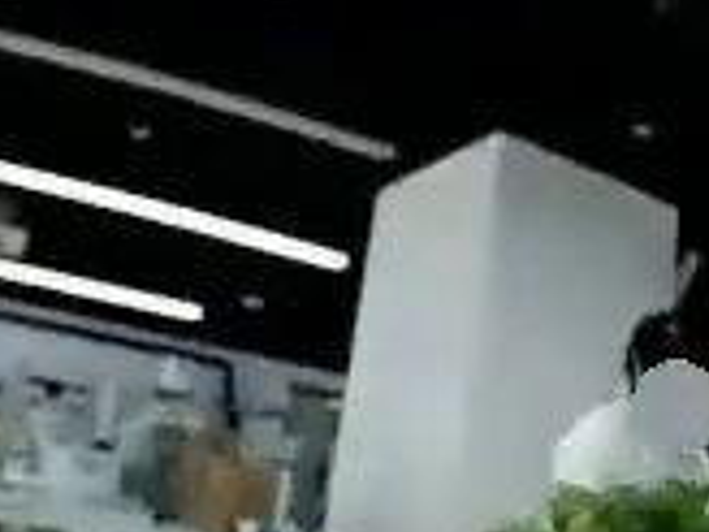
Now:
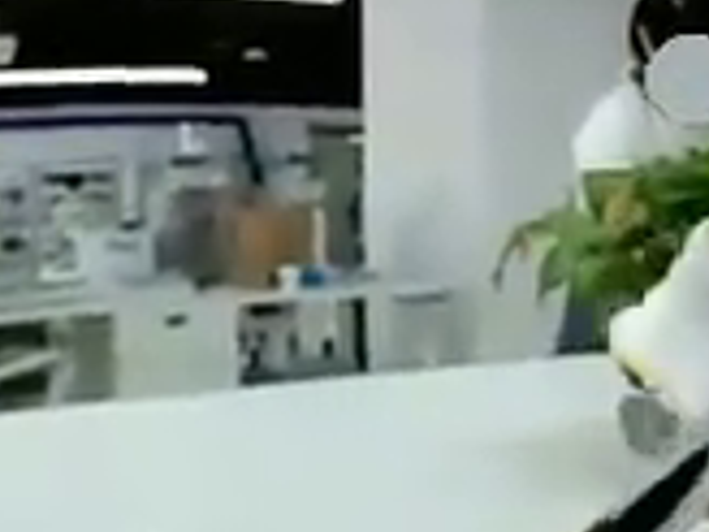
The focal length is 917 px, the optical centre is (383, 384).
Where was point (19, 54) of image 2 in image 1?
[27, 249]
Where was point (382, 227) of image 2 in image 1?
[346, 499]
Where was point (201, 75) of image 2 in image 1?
[196, 312]
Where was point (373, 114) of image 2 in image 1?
[356, 384]
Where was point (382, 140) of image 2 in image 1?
[359, 413]
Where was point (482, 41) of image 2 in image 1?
[473, 331]
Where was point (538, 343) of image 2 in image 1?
out of view
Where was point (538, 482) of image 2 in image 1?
out of view
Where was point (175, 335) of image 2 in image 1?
out of view
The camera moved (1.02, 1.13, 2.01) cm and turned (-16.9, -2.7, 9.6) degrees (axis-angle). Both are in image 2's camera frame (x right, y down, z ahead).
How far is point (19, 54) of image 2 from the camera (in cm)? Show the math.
Match in image 1: (27, 249)
Lens distortion: too large to triangulate
Depth ≈ 505.3 cm
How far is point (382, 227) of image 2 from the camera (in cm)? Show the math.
Match in image 1: (346, 499)
Lens distortion: small
Without the rotation = (346, 499) rotated by (16.9, 2.7, -9.6) degrees = (386, 229)
Disparity in x = 386 − 382 = 4 px, too small to triangulate
Depth ≈ 366.2 cm
